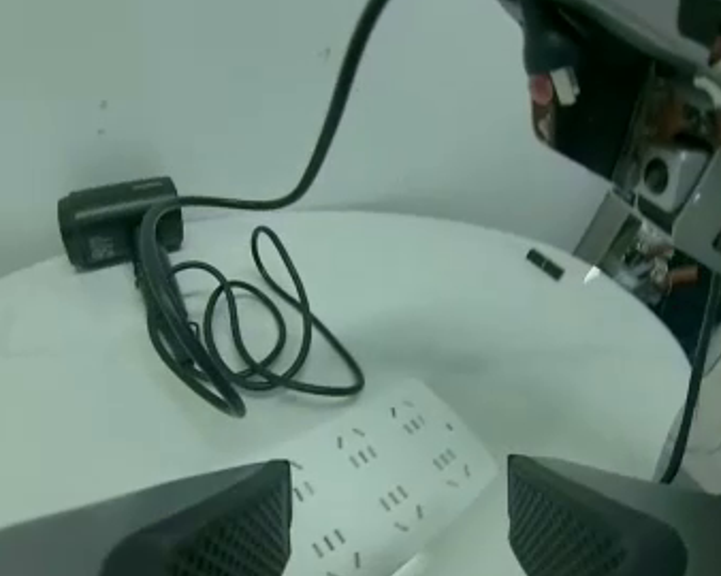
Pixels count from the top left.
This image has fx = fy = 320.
Quick one: pixel (173, 131) nearer the lens than pixel (276, 141)? yes
Now determine: pixel (284, 434) or the power strip at (380, 493), which is farther from the camera? pixel (284, 434)
At what distance from the camera does pixel (370, 425) appear? Round it. approx. 19 cm
Give the 3D distance separating the power strip at (380, 493) and pixel (594, 54). Round it. approx. 25 cm
Depth-wise, pixel (536, 408) or pixel (306, 532): which comes first? pixel (306, 532)
